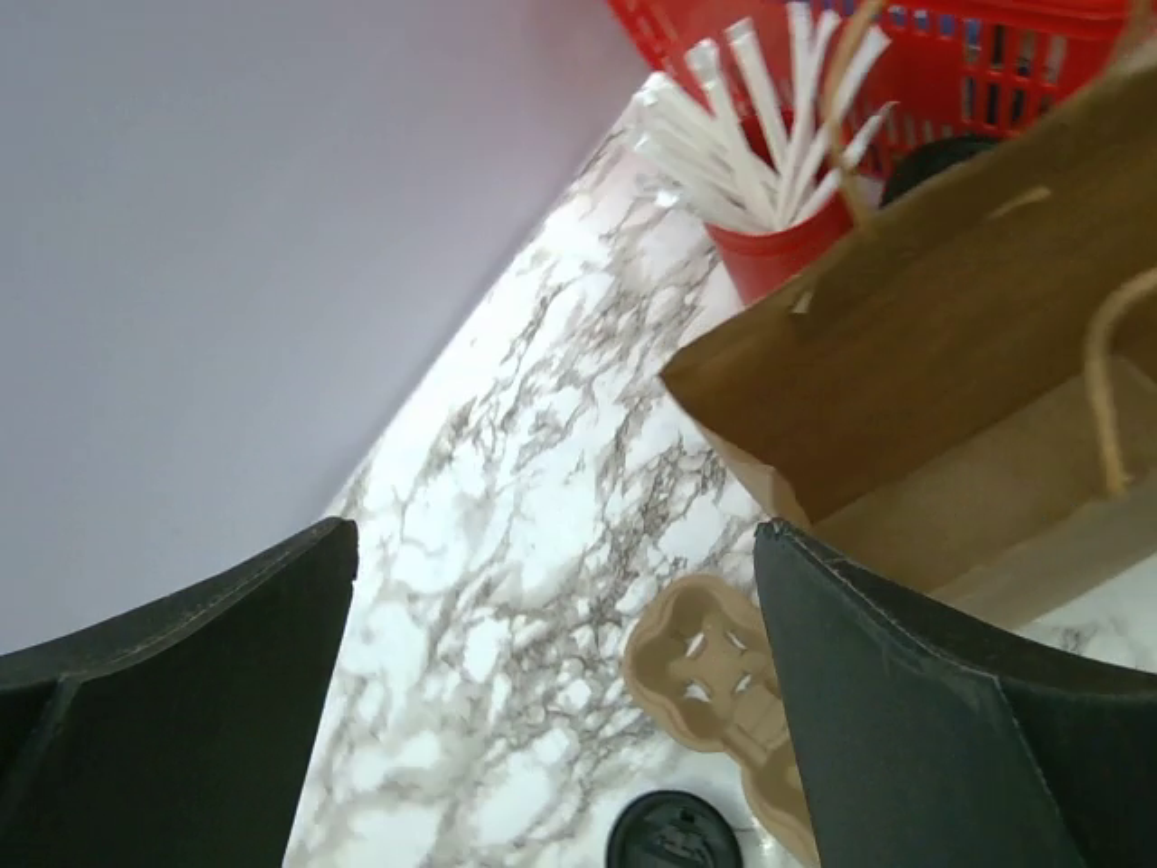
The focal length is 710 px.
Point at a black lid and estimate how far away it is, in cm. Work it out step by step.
Pixel: (669, 830)
Edge pixels: (613, 829), (731, 829)
Span in pixels = 731 - 613 = 118 px
Real span ≈ 8.0 cm
Depth = focal length * real span / span in pixels = 710 * 8.0 / 118 = 48.1 cm
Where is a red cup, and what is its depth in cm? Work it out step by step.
Pixel: (761, 263)
Edge pixels: (725, 266), (846, 210)
Span in pixels = sqrt((846 - 725)^2 + (266 - 210)^2) = 133 px
Real span ≈ 8.9 cm
Depth = focal length * real span / span in pixels = 710 * 8.9 / 133 = 47.5 cm
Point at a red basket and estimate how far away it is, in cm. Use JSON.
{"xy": [953, 82], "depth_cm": 43.3}
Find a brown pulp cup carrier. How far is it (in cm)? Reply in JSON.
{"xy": [696, 664], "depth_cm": 52.7}
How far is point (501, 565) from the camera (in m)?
0.633
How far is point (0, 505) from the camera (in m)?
0.539
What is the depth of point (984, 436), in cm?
49.7
